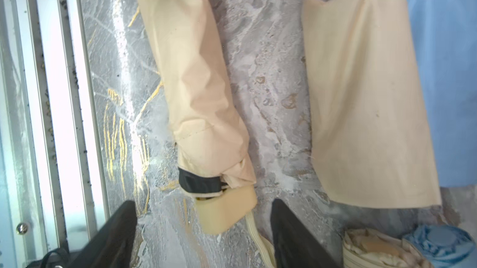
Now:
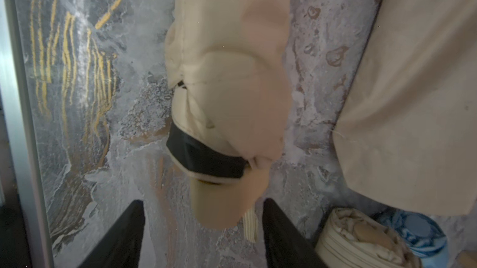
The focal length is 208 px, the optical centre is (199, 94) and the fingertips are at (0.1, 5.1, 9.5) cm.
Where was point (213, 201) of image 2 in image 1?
[207, 211]
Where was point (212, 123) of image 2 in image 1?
[191, 159]
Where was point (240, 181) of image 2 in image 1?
[223, 195]
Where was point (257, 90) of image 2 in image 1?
[210, 136]
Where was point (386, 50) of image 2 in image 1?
[316, 90]
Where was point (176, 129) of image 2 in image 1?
[180, 170]
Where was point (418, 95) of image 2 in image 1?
[346, 114]
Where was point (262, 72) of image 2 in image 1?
[212, 126]
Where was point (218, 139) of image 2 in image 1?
[197, 167]
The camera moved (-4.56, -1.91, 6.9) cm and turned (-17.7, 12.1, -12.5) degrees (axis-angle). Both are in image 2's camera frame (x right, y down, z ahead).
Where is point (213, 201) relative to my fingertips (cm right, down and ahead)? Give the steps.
Match in image 1: (207, 211)
Lens distortion: small
Corrected for the turn = (207, 211) rotated by (17.7, -12.1, 12.5) degrees = (147, 133)
Shift in y = 133 - 201 = -68 px
Pixels from centre = 133 - 94 = 39 px
Depth = (focal length * move down - pixels from centre * move ahead) / shift = (208 * (-1.91) - 39 * 6.9) / (-68) = (-397.28 - 269.1) / (-68) = -666.38 / (-68) = 9.8 cm
Right of the camera ≈ 0.6 cm
Down from the camera ≈ 4.7 cm
From the fingertips = (right, down, depth) - fingertips = (0.6, 4.7, 9.8) - (0.1, 5.1, 9.5) = (0.5, -0.4, 0.3) cm
Between the fingers? yes
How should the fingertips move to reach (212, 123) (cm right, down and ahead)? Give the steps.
Match in image 1: (191, 159)
Lens distortion: small
Corrected for the turn = (191, 159) rotated by (17.7, -12.1, 12.5) degrees = (140, 86)
Shift in x = 140 - 212 = -72 px
Pixels from centre = 140 - 199 = -59 px
Depth = (focal length * move right - pixels from centre * move ahead) / shift = (208 * (-4.56) - (-59) * 6.9) / (-72) = (-948.48 - (-407.1)) / (-72) = -541.38 / (-72) = 7.5 cm
Right of the camera = (x - centre x) * depth / focal length = (212 - 199) * 7.5 / 208 = 0.5 cm
Down from the camera = (y - centre y) * depth / focal length = (123 - 94) * 7.5 / 208 = 1.0 cm
From the fingertips = (right, down, depth) - fingertips = (0.5, 1.0, 7.5) - (0.1, 5.1, 9.5) = (0.4, -4.1, -2.0) cm
Between the fingers? no
